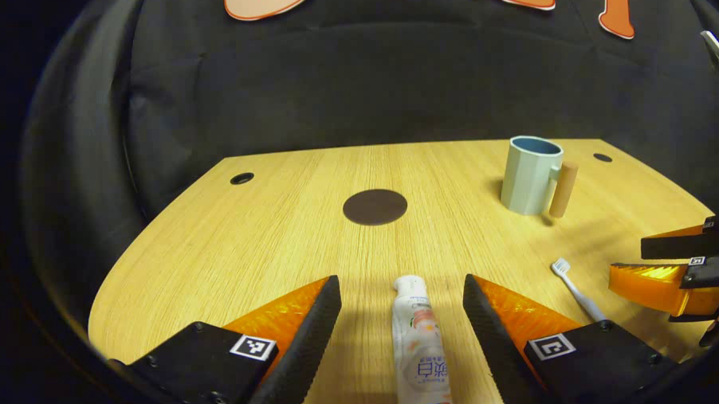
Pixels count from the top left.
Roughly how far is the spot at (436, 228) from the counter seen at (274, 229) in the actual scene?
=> That's roughly 20.1 cm.
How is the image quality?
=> The picture is fairly bright and clear, with dark edges around the frame.
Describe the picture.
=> A gripper with orange and black fingers points at a white tube on a light wooden table, with a mug and a toothbrush to the right and another gripper at the right edge.
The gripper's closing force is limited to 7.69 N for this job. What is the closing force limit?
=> 7.69 N
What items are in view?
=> A mug, toothbrush, white tube, table and grippers
